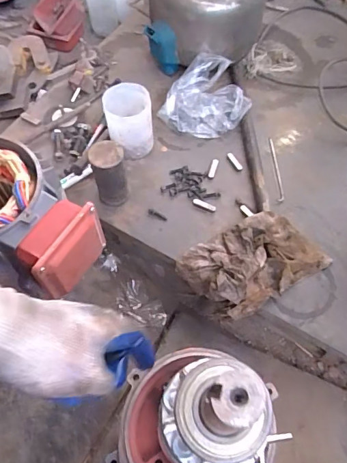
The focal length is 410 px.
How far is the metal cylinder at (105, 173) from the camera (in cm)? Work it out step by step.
Endpoints: (104, 140), (111, 206)
True size ~ 10.5 cm
Size in pixels = sqrt((111 - 104)**2 + (206 - 140)**2) = 66 px
Depth = focal length * true size / size in pixels = 410 * 10.5 / 66 = 65.2 cm
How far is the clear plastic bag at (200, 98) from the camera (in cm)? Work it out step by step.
Endpoints: (229, 60), (172, 128)
True size ~ 16.2 cm
Size in pixels = sqrt((229 - 172)**2 + (128 - 60)**2) = 89 px
Depth = focal length * true size / size in pixels = 410 * 16.2 / 89 = 74.6 cm
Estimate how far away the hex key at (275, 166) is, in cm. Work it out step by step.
Endpoints: (271, 138), (282, 202)
True size ~ 11.6 cm
Size in pixels = sqrt((282 - 271)**2 + (202 - 138)**2) = 65 px
Depth = focal length * true size / size in pixels = 410 * 11.6 / 65 = 73.2 cm
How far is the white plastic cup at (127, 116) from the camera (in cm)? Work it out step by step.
Endpoints: (126, 82), (131, 159)
True size ~ 13.1 cm
Size in pixels = sqrt((131 - 126)**2 + (159 - 82)**2) = 77 px
Depth = focal length * true size / size in pixels = 410 * 13.1 / 77 = 69.8 cm
